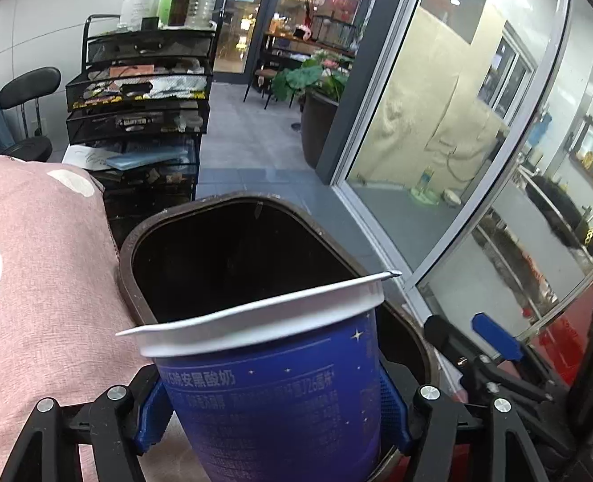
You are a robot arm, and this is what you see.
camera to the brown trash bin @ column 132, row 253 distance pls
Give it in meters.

The brown trash bin @ column 132, row 253 sits about 0.199 meters away.

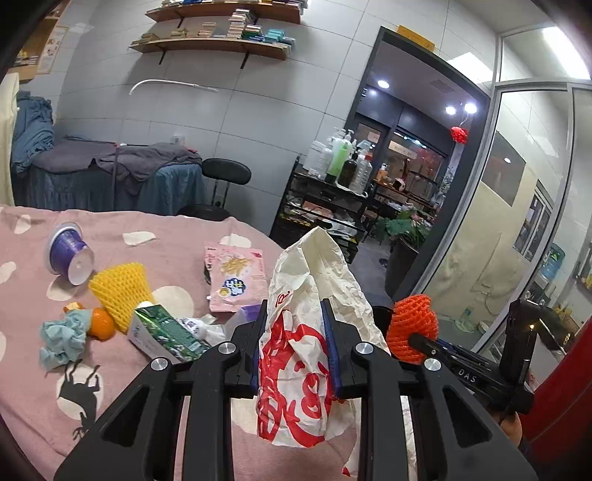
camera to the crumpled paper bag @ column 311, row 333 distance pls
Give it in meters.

The crumpled paper bag @ column 311, row 333 sits about 0.101 meters away.

